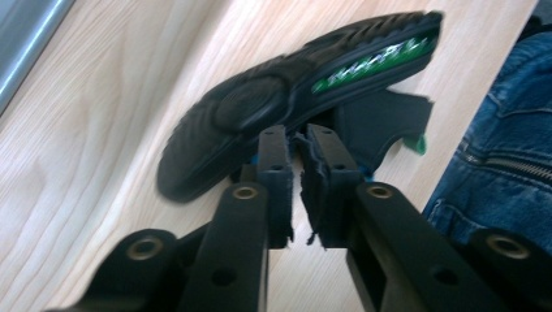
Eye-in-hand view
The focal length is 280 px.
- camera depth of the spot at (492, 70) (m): 0.232
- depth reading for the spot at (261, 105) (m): 0.138
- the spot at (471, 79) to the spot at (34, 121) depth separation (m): 0.046
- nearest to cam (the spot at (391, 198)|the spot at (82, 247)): spot at (391, 198)
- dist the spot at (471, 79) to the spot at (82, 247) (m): 0.318
